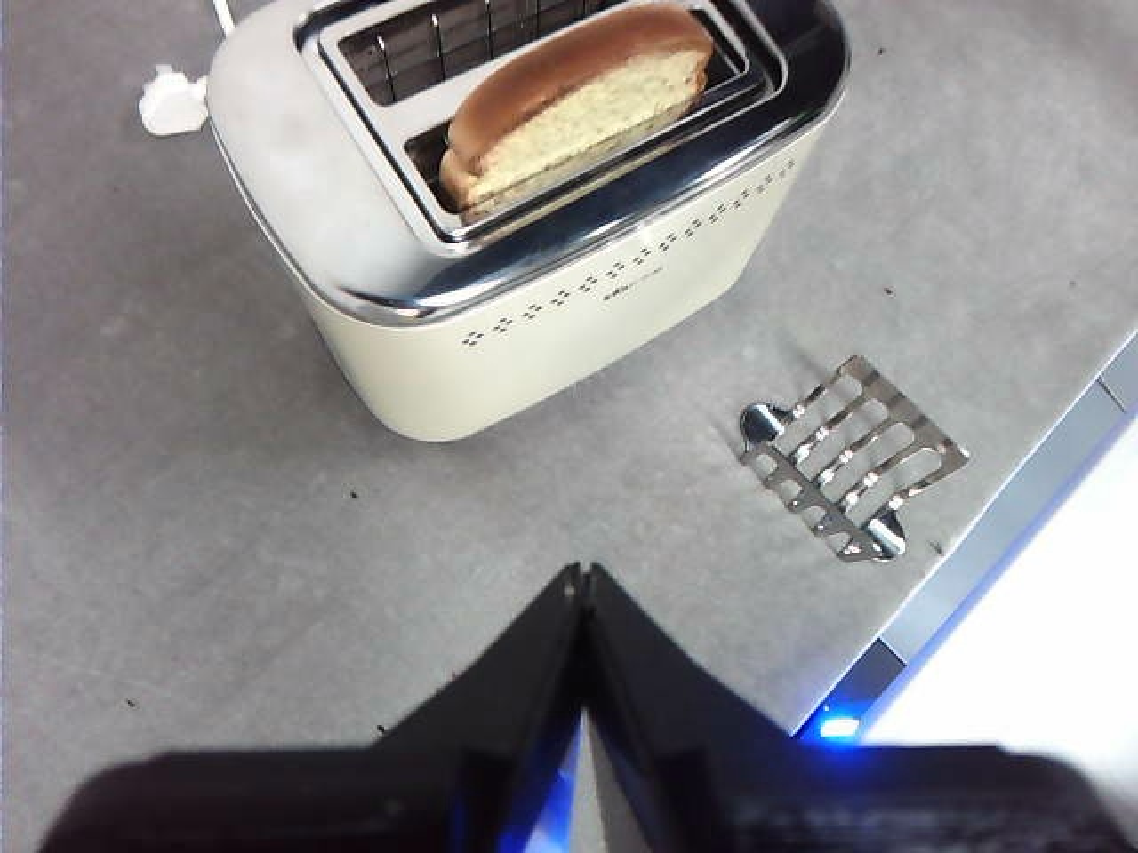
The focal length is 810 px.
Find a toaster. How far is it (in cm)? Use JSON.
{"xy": [536, 214], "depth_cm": 29.8}
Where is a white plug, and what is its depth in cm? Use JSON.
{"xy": [171, 98], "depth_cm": 48.4}
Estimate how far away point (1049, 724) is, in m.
0.447
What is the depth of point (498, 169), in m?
0.292
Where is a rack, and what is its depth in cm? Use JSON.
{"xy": [854, 455], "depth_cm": 47.6}
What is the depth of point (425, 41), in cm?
34.4
